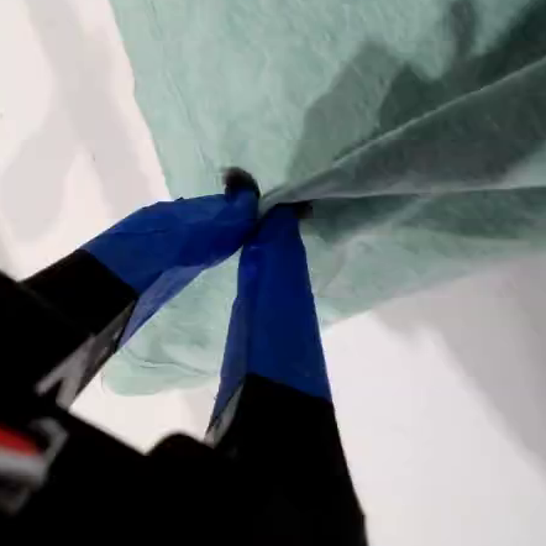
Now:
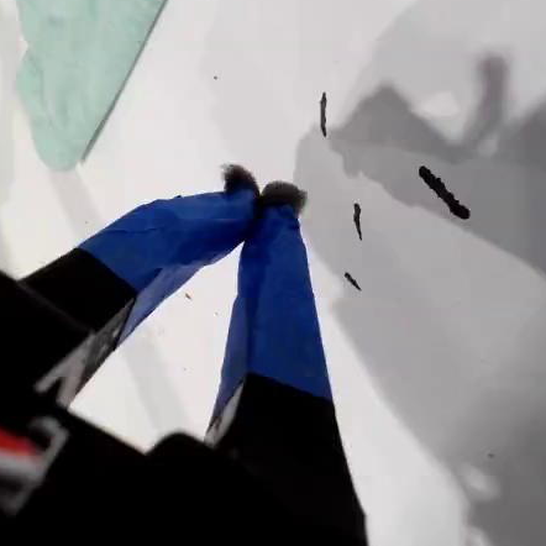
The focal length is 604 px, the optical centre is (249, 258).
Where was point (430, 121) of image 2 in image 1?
out of view
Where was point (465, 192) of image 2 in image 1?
out of view
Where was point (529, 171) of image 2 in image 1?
out of view
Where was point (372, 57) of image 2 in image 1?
out of view
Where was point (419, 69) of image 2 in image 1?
out of view
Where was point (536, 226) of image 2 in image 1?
out of view
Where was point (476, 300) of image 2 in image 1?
out of view
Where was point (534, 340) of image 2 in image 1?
out of view
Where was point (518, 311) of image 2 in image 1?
out of view
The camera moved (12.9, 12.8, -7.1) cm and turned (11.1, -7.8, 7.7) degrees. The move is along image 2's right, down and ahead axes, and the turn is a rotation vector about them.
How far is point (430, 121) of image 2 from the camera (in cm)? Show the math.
Same point in image 1: out of view, so can't triangulate
Depth by eye ≈ 13.5 cm
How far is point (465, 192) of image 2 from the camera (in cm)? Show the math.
Same point in image 1: out of view, so can't triangulate
Depth by eye ≈ 13.2 cm
